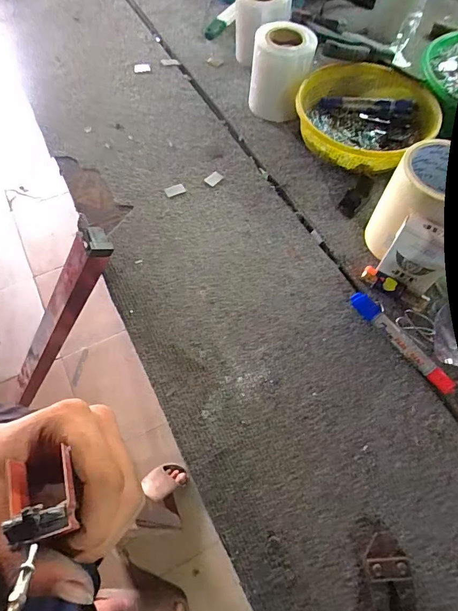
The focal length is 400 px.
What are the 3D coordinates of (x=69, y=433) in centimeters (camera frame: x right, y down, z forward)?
(-8.9, 7.1, 22.1)

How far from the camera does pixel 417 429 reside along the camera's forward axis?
15.56 inches

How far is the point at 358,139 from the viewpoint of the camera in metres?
0.580

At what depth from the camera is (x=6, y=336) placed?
5.468 ft

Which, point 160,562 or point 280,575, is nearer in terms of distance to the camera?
point 280,575

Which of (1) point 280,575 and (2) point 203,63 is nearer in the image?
(1) point 280,575

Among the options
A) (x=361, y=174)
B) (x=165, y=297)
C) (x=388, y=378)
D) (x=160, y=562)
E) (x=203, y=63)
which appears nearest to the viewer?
(x=388, y=378)

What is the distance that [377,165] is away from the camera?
522 mm

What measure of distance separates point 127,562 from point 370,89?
1390 millimetres

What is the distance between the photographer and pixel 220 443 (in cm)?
39.3

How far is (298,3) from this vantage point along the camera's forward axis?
2.356 feet

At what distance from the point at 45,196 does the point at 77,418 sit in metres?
1.946

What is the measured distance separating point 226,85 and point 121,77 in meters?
0.180

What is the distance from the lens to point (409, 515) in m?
0.362

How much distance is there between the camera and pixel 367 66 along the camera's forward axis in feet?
1.973

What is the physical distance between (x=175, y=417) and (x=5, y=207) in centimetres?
195.7

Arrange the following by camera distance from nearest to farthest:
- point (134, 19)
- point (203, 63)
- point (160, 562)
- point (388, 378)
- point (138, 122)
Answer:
point (388, 378)
point (138, 122)
point (203, 63)
point (134, 19)
point (160, 562)

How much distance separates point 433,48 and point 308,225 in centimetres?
38.6

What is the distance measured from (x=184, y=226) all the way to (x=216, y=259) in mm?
70

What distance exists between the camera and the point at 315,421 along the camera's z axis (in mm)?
401

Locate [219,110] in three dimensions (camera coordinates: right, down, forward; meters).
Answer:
(-0.015, -0.311, 0.637)

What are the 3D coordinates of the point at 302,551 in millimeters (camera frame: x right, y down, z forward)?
(63, 213, 349)

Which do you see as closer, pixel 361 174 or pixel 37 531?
pixel 37 531
